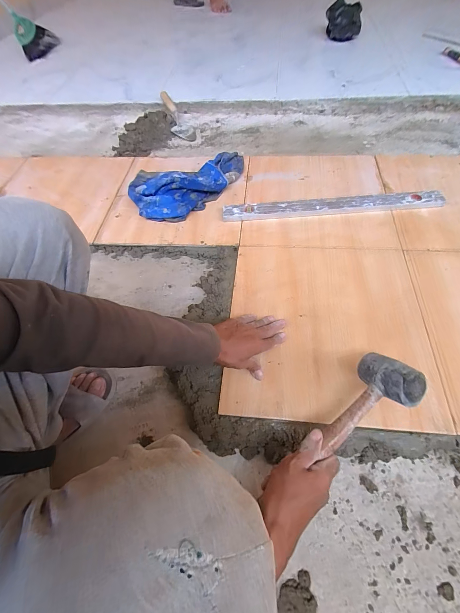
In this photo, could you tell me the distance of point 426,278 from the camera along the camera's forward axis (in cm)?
58.2

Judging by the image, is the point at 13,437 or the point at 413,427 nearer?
the point at 13,437

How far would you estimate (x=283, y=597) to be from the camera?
1.298 feet

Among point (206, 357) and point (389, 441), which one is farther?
point (389, 441)

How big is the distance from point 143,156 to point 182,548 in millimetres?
1078

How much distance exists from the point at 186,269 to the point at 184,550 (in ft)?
2.052

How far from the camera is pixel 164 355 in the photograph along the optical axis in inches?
14.69

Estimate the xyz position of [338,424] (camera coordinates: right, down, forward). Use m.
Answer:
(0.162, 0.172, 0.400)

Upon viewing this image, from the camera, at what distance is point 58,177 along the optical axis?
911 mm

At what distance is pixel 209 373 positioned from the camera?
21.00 inches

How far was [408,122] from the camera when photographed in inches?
37.17

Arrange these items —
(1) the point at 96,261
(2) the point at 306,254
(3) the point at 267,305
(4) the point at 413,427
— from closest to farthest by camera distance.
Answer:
(4) the point at 413,427
(3) the point at 267,305
(2) the point at 306,254
(1) the point at 96,261

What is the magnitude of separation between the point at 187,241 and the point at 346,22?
1.406m

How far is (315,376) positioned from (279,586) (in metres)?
0.301

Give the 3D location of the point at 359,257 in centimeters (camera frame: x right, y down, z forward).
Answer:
(31.3, -11.8, 62.6)

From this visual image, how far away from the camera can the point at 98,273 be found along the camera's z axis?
0.724 metres

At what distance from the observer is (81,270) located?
1.251 feet

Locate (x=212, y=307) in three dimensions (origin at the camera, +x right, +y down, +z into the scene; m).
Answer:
(-0.036, 0.000, 0.607)

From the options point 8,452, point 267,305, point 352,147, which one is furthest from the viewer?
point 352,147

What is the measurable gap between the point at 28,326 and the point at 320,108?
4.041ft

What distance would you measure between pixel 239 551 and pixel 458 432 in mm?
489

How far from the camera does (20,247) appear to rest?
0.309 m

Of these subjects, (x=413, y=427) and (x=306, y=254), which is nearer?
(x=413, y=427)
